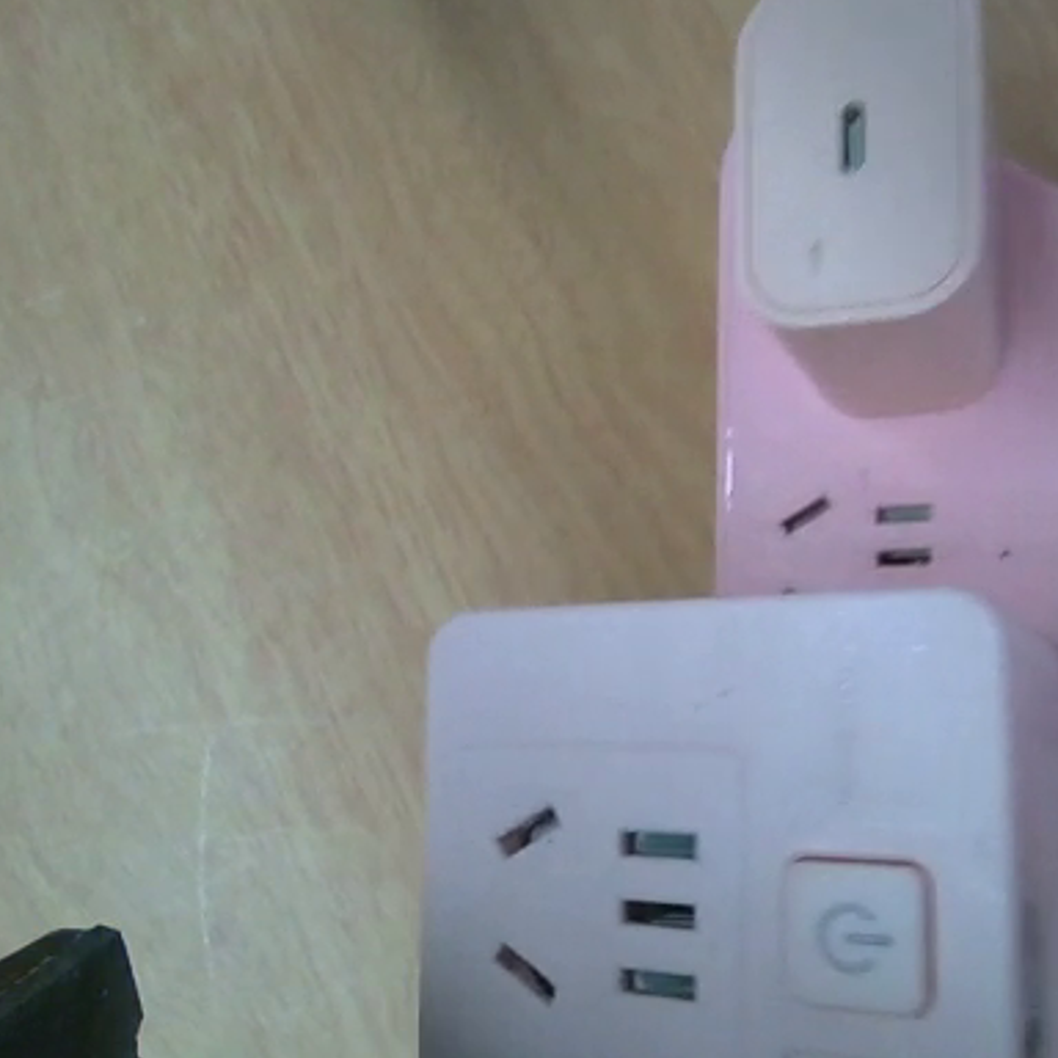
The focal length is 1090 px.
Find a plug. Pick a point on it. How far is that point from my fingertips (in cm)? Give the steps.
Where the fingertips would meet: at (627, 987), depth ≈ 9.5 cm
Plug: at (863, 260), depth ≈ 11.8 cm
Forward = object depth − fingertip depth = 11.8 − 9.5 = 2.3 cm
Right of the fingertips ≈ 2.6 cm
Down from the fingertips ≈ -7.1 cm
Straight-line distance = √(forward² + right² + down²) = √(2.3² + 2.6² + (-7.1)²) = 7.9 cm
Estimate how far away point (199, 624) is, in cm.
19.4
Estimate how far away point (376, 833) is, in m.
0.19
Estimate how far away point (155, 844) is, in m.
0.19
